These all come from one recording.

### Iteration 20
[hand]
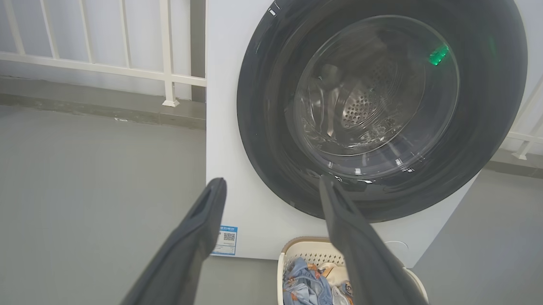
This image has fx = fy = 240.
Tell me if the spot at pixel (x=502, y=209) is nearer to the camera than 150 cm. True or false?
true

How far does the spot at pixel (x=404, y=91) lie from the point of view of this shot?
43.9 cm

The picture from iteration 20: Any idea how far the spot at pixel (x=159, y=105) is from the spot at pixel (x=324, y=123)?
99.0 cm

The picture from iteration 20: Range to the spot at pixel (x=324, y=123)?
47.7 cm


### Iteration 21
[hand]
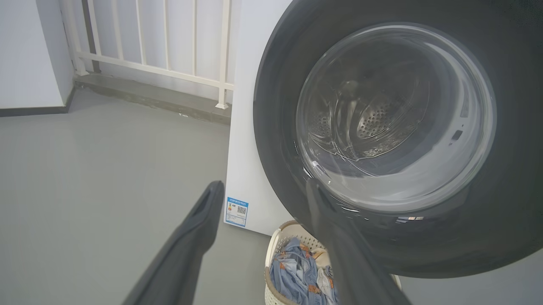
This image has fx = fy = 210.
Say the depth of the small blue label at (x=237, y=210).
64.0 cm

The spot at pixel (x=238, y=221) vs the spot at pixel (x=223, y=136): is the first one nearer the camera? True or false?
true

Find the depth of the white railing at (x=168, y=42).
118.7 cm


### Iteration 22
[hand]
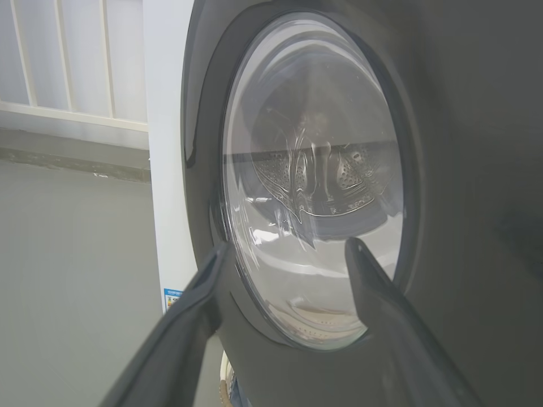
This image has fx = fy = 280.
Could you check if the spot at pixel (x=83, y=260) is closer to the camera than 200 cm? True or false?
true

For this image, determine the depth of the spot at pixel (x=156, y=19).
37.3 cm

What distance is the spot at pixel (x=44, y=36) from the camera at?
106.2 cm

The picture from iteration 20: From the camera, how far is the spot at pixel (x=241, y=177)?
49.1 cm

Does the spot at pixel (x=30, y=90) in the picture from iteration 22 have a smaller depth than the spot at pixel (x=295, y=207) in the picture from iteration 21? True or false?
false

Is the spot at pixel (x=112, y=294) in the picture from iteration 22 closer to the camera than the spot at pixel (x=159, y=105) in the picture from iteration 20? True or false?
true

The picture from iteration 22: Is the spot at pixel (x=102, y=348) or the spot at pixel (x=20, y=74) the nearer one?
the spot at pixel (x=102, y=348)

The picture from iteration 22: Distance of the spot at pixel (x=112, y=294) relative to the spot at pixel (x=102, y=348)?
15.8 cm

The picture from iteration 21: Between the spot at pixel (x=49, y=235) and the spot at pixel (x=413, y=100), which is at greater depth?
the spot at pixel (x=49, y=235)

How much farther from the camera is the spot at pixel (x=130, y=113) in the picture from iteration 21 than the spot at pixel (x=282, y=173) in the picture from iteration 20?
82.4 cm

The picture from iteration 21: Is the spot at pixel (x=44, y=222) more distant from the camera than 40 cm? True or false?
true

